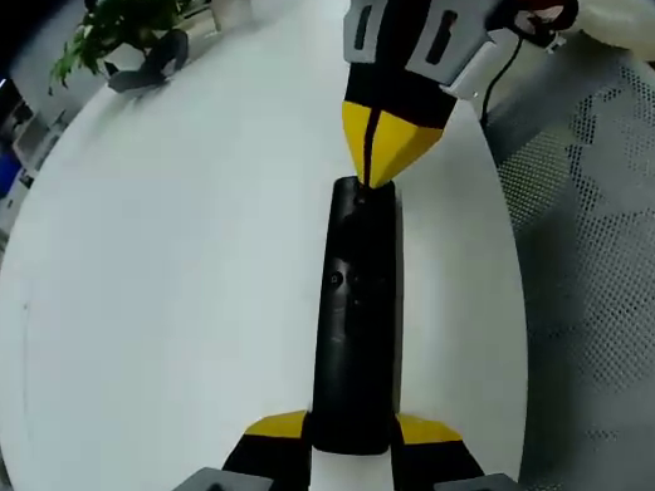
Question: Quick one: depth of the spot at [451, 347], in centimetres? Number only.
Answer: 12.1

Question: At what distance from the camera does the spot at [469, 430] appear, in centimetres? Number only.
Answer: 9.9

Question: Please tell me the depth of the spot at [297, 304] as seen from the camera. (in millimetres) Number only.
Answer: 143

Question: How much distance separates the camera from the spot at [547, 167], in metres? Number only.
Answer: 0.141

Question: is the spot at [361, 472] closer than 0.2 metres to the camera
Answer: Yes.

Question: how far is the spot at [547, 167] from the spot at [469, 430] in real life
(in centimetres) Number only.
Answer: 18.7

